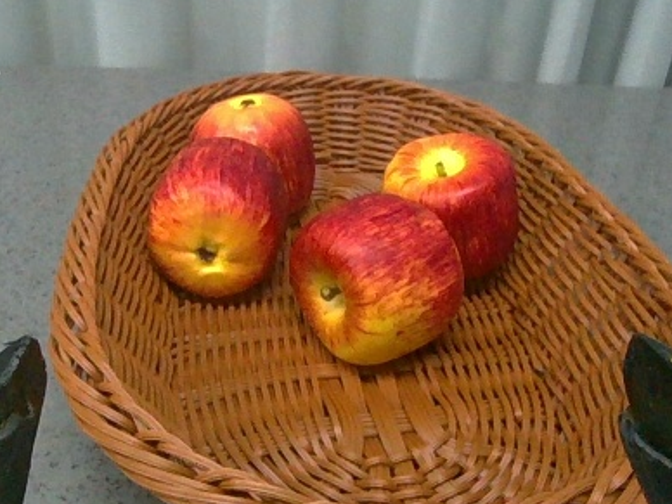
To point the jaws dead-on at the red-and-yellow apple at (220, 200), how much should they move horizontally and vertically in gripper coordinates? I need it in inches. You'd move 1.0 inches left and 3.2 inches down.
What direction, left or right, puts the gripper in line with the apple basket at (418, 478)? The apple basket at (418, 478)? right.
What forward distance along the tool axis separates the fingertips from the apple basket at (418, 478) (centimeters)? Still 8.6 centimeters.
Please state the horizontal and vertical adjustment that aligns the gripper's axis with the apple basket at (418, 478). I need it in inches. Go 1.9 inches right and 5.4 inches down.
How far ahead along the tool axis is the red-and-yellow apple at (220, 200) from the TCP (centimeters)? Estimated 18.4 centimeters.
